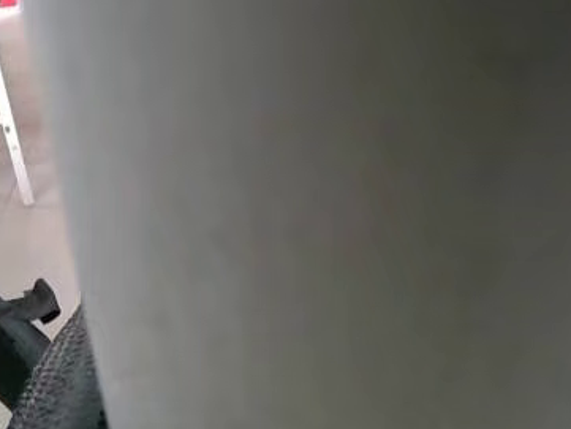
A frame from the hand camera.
From the surface at (378,86), how far is the surface at (141,65)? Tell me briefly.
Answer:
Close to 0.6 in.
Report the point-to-point distance between the surface at (49,369) and the surface at (263,380). Tell me briefly.
Answer:
Approximately 1.0 in.
Which object lies further away from the lens, the surface at (141,65) or the surface at (49,369)? Tell me briefly.
Answer:
The farther one is the surface at (49,369).
i need the depth for the surface at (263,380)
Tell me briefly.
Answer:
It's roughly 2.2 in from the lens.
Give the 3D distance separating the surface at (116,114) and the surface at (231,407). Tell me briefly.
Answer:
Estimated: 1.1 in.
